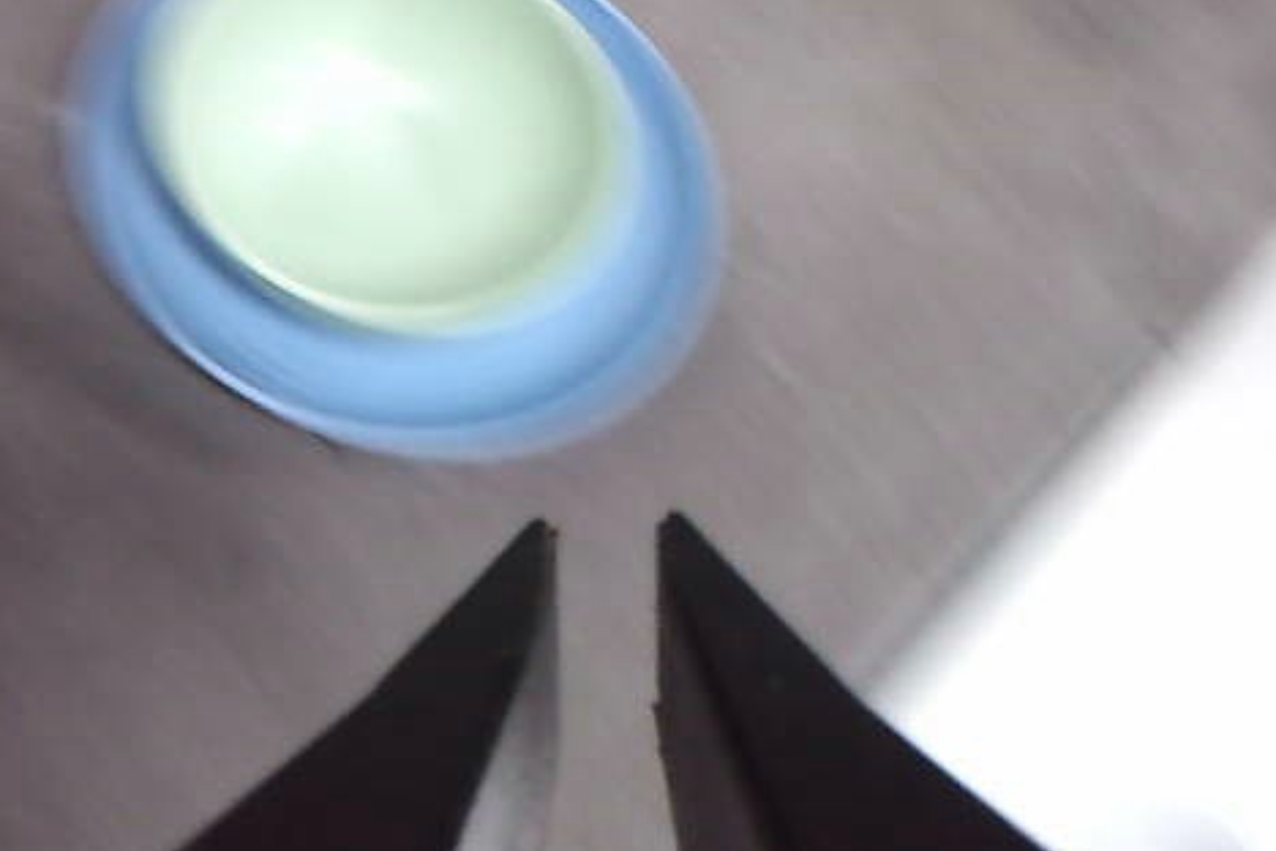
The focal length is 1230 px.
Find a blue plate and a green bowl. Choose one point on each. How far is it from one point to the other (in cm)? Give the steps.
Blue plate: at (543, 377), depth ~ 39.2 cm
Green bowl: at (380, 118), depth ~ 42.1 cm
Offset across the image ~ 10.3 cm
Depth offset = 42.1 - 39.2 = 2.9 cm
Distance = sqrt(offset across the image**2 + depth offset**2) = sqrt(10.3**2 + 2.9**2) = 10.7 cm
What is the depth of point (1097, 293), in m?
0.482
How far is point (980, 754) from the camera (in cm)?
38.2
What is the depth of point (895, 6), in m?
0.527
